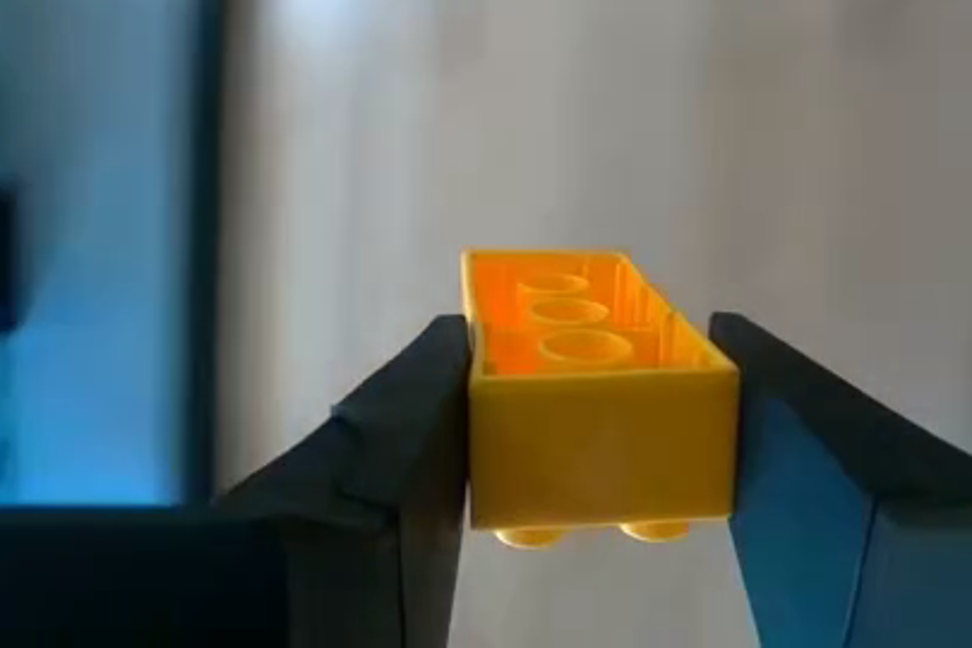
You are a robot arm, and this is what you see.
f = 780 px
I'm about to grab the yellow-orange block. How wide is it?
Approx. 0.030 m.
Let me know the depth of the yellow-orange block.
Approx. 0.085 m.
